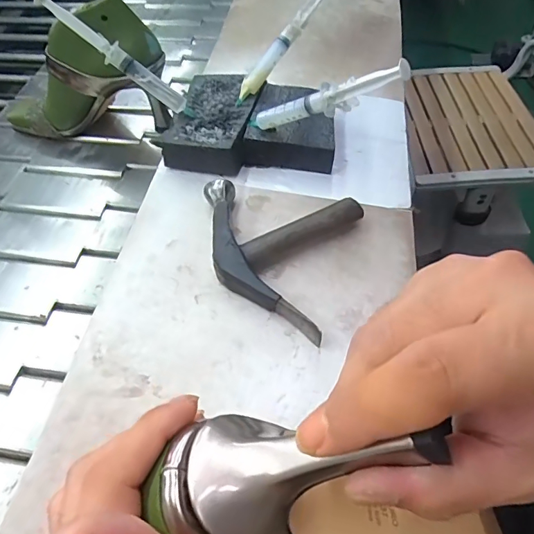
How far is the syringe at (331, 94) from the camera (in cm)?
37.3
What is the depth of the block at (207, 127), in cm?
46.8
